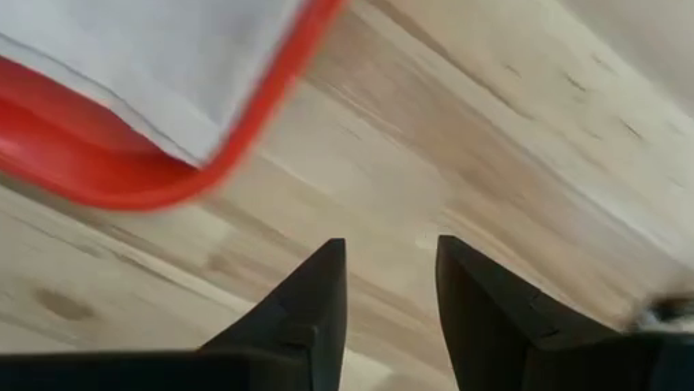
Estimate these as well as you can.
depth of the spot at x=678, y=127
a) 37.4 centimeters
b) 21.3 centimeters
b) 21.3 centimeters
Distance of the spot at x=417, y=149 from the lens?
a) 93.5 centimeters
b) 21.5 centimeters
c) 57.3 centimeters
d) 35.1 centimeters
b) 21.5 centimeters
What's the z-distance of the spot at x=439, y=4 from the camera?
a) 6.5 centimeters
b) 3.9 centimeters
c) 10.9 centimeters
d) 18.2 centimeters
d) 18.2 centimeters
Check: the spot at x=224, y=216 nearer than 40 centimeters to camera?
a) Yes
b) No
a) Yes
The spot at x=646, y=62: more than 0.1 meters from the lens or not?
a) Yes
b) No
a) Yes
